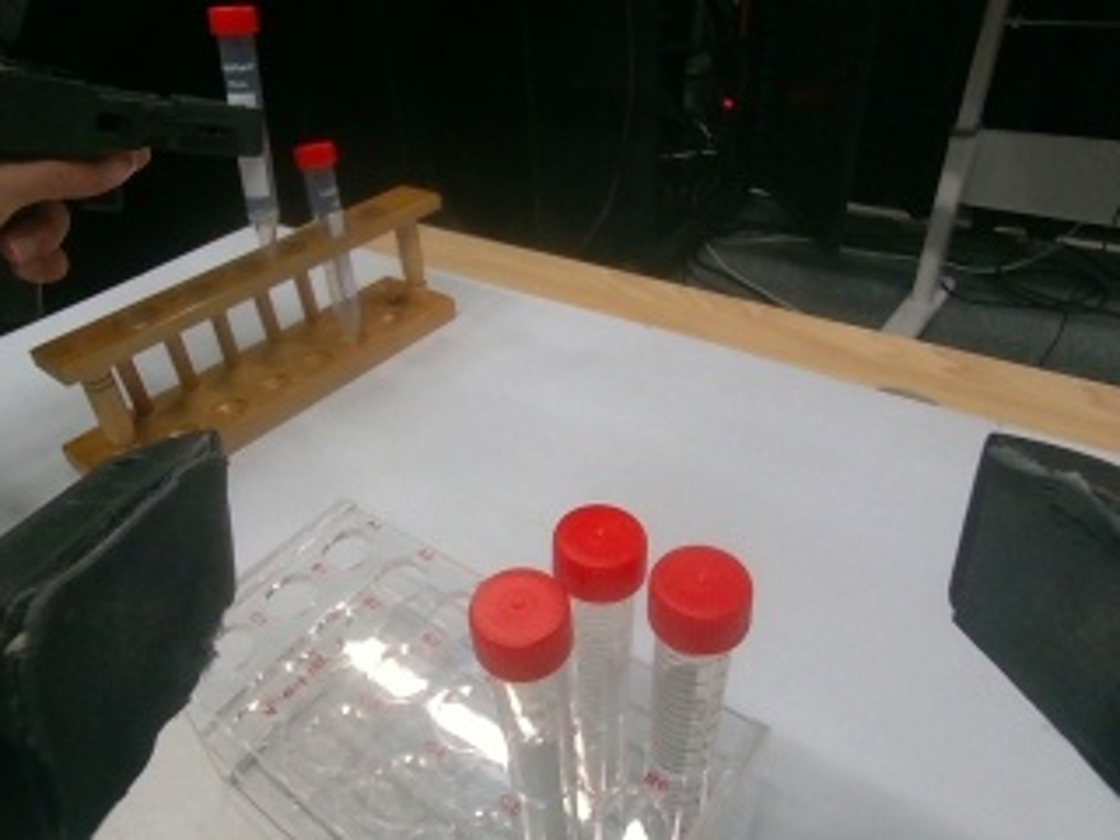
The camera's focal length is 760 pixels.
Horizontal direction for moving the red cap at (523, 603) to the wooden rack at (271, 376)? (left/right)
left
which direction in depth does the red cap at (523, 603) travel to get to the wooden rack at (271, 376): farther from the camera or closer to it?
farther
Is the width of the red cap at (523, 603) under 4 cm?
yes
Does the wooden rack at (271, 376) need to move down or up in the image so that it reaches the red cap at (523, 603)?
down
